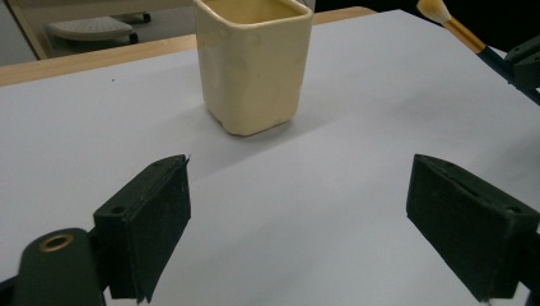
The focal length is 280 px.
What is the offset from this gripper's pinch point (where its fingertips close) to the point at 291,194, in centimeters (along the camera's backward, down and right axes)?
(-11.5, 2.6, 0.7)

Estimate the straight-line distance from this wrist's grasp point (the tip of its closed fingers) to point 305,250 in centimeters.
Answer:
10.3

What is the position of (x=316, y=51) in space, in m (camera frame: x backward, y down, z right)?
(-0.426, -0.157, 0.071)

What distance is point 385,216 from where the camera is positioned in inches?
8.67

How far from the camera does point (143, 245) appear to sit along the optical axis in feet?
0.220

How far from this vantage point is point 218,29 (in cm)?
20.2

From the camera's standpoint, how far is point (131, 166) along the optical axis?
0.237m

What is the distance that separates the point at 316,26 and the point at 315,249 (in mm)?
431

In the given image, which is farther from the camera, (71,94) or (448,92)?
(448,92)

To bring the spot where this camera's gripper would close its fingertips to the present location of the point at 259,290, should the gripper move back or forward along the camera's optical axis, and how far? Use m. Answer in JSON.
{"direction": "forward", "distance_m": 0.060}

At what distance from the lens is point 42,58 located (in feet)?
3.712

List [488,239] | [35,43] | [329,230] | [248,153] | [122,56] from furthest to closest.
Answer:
[35,43] → [122,56] → [248,153] → [329,230] → [488,239]

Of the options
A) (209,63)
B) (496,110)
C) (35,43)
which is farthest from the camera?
(35,43)

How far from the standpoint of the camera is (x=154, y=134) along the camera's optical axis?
0.267 metres

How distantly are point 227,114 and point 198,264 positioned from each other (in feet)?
0.425

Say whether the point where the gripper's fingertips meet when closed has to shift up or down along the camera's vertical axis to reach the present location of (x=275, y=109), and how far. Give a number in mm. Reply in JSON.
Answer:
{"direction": "up", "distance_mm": 49}

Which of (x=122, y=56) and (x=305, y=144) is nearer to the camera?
(x=305, y=144)

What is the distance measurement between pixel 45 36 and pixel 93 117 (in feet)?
5.195

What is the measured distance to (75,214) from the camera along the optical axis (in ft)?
0.661

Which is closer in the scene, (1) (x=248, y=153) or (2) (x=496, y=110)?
(1) (x=248, y=153)

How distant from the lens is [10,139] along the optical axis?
0.249 m

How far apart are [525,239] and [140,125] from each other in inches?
11.31

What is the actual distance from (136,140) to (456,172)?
10.02 inches

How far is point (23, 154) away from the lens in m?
0.238

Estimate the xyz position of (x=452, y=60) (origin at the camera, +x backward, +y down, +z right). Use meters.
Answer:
(-0.440, -0.149, 0.293)

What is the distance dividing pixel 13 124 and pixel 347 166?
320 mm

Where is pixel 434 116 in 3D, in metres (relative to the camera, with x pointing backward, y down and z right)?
(-0.325, -0.043, 0.195)
